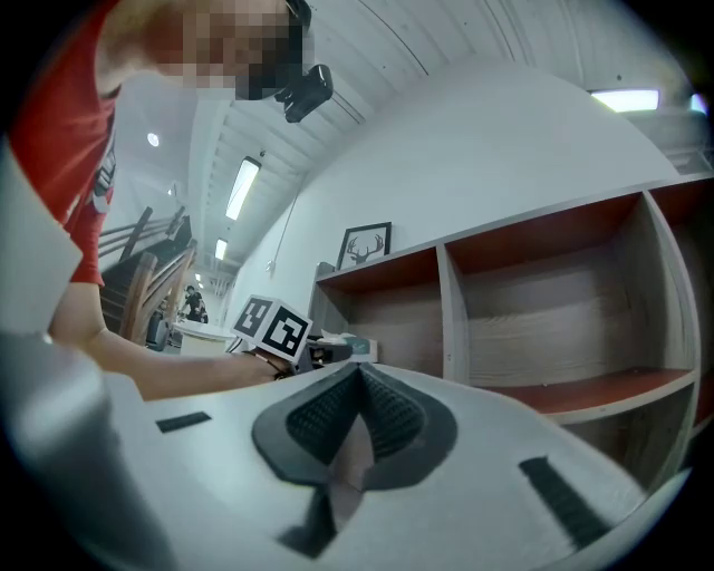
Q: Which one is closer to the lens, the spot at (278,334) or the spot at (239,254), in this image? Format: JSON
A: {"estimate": "spot at (278,334)"}
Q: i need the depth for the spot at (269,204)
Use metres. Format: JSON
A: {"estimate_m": 2.31}
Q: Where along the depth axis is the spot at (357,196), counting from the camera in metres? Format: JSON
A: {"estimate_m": 0.71}
